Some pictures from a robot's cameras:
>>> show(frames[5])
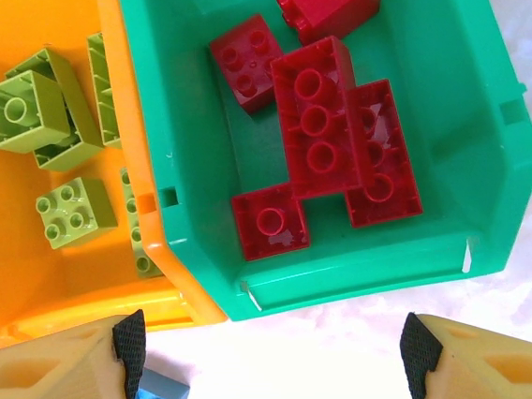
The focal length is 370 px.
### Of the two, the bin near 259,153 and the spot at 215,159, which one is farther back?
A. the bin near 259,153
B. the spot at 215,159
A

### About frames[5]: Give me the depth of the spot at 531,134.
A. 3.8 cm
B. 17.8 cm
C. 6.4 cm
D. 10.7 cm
D

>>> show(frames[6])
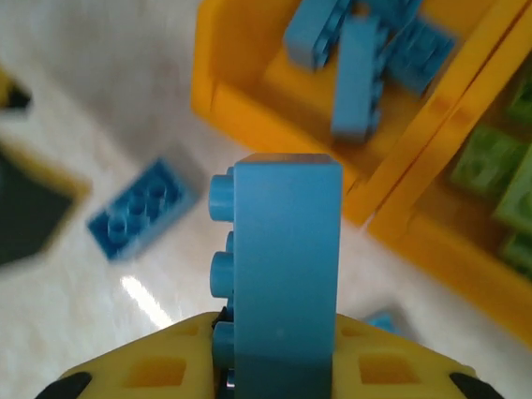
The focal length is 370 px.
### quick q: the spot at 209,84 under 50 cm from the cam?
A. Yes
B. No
A

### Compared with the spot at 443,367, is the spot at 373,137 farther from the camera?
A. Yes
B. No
A

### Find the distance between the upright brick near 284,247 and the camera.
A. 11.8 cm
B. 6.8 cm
B

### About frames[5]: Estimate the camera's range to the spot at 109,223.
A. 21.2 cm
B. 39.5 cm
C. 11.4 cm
A

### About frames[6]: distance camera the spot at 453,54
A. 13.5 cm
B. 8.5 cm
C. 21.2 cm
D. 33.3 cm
C

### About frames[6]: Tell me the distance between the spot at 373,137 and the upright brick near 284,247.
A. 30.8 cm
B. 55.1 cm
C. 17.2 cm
C

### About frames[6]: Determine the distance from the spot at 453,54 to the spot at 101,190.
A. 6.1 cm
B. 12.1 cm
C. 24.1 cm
C

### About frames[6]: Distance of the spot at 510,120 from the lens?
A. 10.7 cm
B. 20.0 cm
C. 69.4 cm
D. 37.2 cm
B

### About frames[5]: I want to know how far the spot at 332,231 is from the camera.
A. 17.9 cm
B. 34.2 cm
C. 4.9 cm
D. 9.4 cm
A

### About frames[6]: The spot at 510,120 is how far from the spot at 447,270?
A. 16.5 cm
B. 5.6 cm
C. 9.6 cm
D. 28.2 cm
C

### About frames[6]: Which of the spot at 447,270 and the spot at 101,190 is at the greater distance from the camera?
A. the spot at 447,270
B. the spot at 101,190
B

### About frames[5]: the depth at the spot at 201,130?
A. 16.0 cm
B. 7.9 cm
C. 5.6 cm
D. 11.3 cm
A

